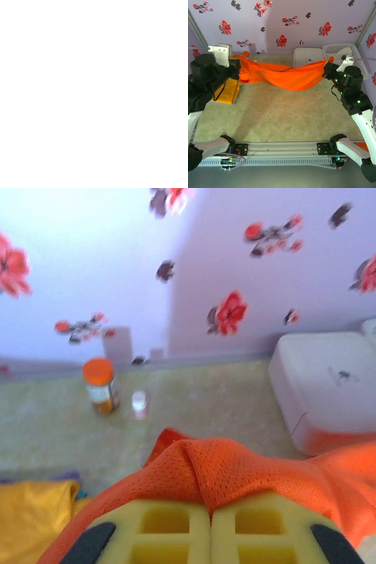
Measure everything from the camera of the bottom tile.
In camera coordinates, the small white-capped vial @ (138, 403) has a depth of 59 cm.
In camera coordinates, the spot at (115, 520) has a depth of 7 cm.
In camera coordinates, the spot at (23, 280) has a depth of 54 cm.
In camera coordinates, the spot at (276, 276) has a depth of 62 cm.
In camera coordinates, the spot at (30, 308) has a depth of 59 cm.
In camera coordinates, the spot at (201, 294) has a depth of 62 cm.
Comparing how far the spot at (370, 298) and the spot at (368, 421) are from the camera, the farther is the spot at (370, 298).
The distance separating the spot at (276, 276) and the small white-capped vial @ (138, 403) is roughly 37 cm.
